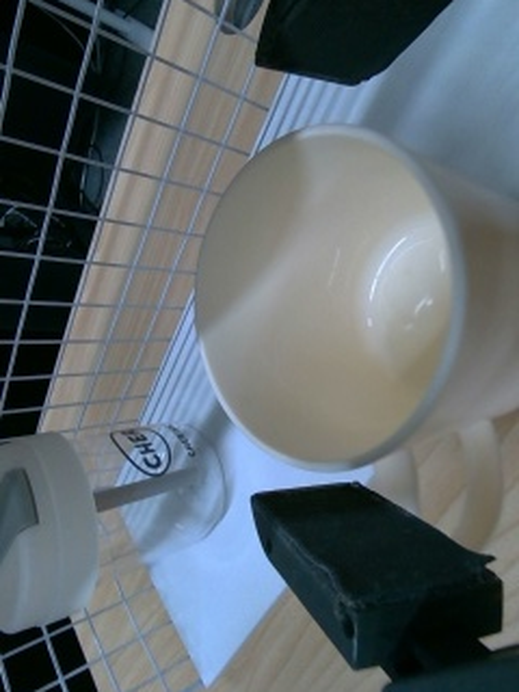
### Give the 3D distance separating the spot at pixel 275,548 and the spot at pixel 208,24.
319 millimeters

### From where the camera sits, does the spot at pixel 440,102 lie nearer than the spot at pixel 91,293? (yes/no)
Yes

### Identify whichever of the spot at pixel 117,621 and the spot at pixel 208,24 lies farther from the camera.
The spot at pixel 117,621

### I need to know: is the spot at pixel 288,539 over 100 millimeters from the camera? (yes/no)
No

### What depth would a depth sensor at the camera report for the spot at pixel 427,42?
177 millimeters

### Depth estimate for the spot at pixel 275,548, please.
82 millimeters

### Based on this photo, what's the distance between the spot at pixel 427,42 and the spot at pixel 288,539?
191 millimeters

